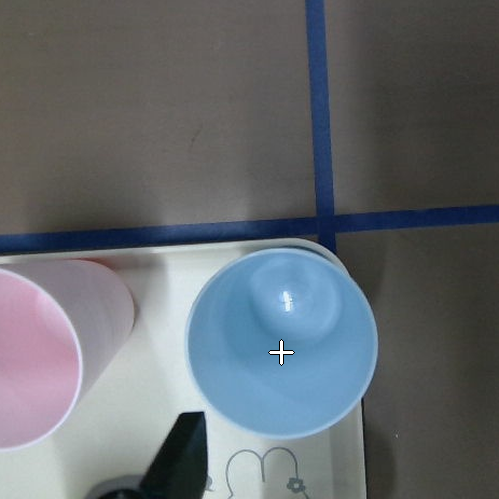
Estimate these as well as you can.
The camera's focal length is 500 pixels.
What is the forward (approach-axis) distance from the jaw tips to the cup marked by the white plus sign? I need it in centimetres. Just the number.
11.0

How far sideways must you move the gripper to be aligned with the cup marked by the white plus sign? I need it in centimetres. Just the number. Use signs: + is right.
-3.7

